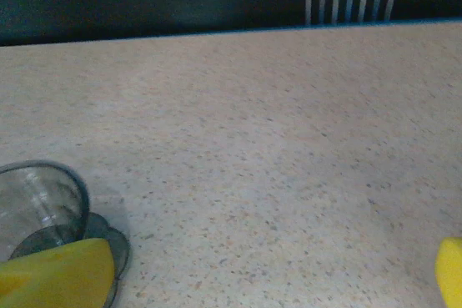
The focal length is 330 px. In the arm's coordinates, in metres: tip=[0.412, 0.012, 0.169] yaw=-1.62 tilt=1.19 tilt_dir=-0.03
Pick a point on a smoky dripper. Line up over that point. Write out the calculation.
Smoky dripper: pixel (42, 209)
Going straight down, the gripper lands: below the picture
Error right in the picture ≈ -0.168 m
Error up in the picture ≈ 0.077 m
Picture right, in the arm's axes = (cos(yaw), sin(yaw)) = (cos(-1.62), sin(-1.62)) = (-0.049, -0.999)
Picture up, in the arm's axes = (-sin(yaw), cos(yaw)) = (0.999, -0.049)
Move = error right × picture right + error up × picture up = -0.168 × (-0.049, -0.999) + 0.077 × (0.999, -0.049) = (0.085, 0.164) m
New position = tip + move = (0.412, 0.012) + (0.085, 0.164) = (0.497, 0.176) m
Distance to move = √(0.085² + 0.164²) = 0.185 m
Lined up before the move (within 0.02 m)? 0.185 ≥ 0.02, so no
